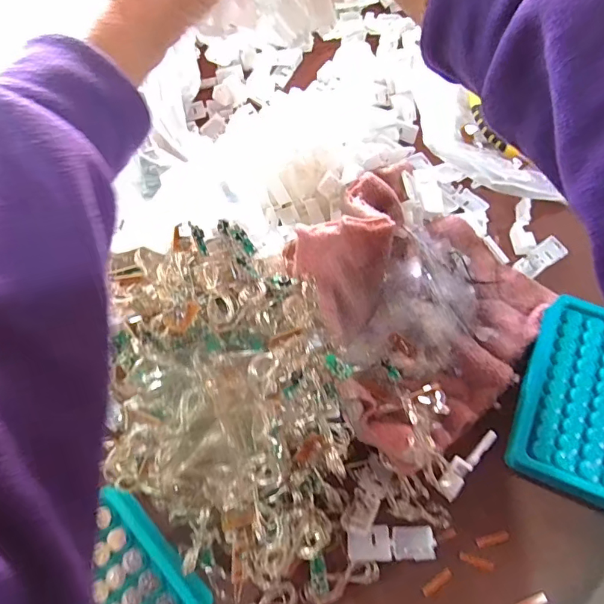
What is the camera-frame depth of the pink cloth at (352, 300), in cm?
35.5
